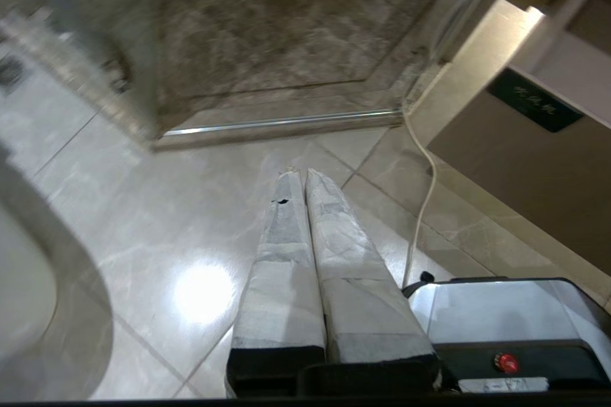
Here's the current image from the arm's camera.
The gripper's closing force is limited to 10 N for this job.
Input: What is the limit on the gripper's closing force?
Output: The closing force is limited to 10 N.
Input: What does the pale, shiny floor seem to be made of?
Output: It seems to be made of polished stone or ceramic tiles.
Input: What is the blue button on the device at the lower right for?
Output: The button on that device is red, not blue, and its purpose isn't clear from the photo.
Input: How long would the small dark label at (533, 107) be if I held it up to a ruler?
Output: 10.0 centimetres
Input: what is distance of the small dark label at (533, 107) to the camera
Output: 45.8 centimetres
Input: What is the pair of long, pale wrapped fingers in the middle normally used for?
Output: Gripping and picking up objects
